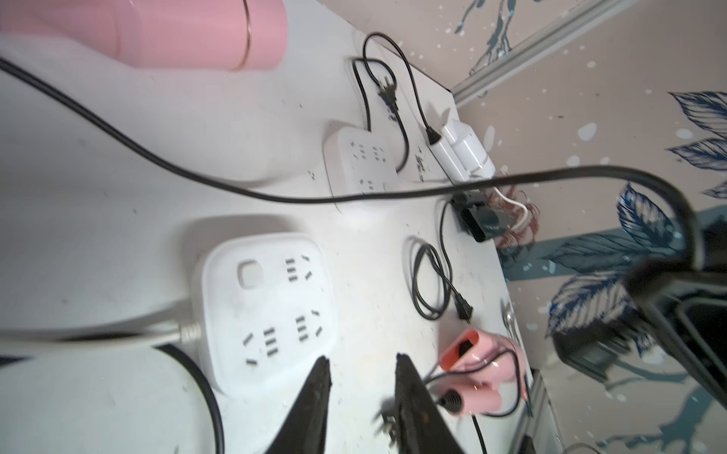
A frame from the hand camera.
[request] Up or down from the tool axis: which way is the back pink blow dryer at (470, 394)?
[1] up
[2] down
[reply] [2]
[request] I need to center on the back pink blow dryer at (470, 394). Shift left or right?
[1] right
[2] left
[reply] [1]
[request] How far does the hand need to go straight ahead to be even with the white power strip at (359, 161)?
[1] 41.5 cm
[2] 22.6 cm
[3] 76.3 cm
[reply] [2]
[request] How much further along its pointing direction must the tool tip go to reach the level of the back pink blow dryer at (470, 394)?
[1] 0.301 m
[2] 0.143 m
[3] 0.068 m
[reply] [2]
